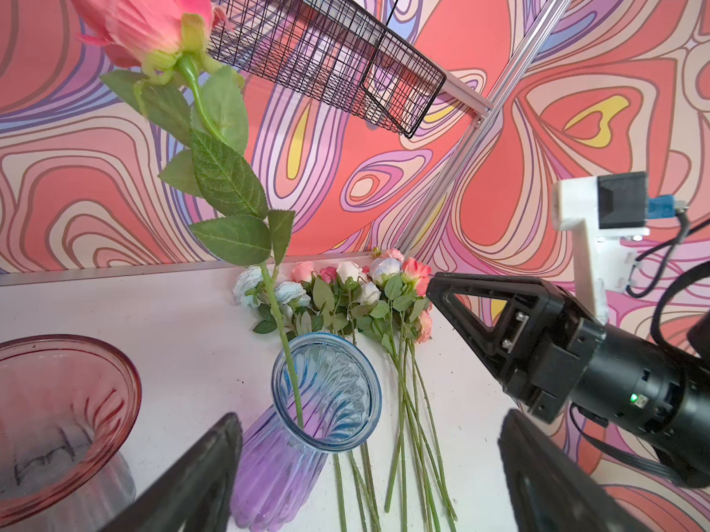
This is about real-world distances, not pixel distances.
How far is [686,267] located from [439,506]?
1.901ft

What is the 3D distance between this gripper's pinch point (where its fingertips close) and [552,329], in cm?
15.3

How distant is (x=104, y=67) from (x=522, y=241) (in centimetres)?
80.5

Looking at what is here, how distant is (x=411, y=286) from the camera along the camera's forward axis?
0.681m

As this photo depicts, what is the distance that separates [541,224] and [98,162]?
0.828m

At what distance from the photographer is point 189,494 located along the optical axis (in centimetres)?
7.1

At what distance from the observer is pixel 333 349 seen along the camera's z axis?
0.299m

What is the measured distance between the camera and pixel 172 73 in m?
0.169

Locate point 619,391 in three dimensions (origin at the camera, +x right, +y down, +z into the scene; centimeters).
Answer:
(16.2, 7.2, 17.5)

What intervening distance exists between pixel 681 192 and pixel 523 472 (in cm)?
70.4

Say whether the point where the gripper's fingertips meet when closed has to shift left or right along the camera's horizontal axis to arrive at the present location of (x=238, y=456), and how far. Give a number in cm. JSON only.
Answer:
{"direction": "left", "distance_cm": 4.1}

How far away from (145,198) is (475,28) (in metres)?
0.680

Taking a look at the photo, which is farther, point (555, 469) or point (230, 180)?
point (230, 180)

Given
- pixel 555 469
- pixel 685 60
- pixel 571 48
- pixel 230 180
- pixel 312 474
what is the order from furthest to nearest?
pixel 571 48 > pixel 685 60 > pixel 312 474 > pixel 230 180 > pixel 555 469

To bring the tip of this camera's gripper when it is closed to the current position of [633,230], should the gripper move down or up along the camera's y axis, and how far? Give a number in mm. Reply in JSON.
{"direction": "up", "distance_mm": 69}

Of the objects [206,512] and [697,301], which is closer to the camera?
[206,512]

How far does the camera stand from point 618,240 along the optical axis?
0.177 metres

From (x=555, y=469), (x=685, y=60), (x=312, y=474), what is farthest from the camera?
(x=685, y=60)

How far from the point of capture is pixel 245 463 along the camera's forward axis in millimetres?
312

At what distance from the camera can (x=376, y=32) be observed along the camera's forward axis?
0.447m

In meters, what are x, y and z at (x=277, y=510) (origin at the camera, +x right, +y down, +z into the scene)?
(-0.078, 0.233, 0.311)

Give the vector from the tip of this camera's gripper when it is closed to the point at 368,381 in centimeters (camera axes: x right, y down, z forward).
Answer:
(1.0, 5.4, 19.2)

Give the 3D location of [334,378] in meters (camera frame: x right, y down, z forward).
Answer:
(-0.019, 0.106, 0.301)

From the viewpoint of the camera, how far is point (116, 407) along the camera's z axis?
202mm

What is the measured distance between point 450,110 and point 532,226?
327 mm

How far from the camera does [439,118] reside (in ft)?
2.305

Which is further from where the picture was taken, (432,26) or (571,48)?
(571,48)
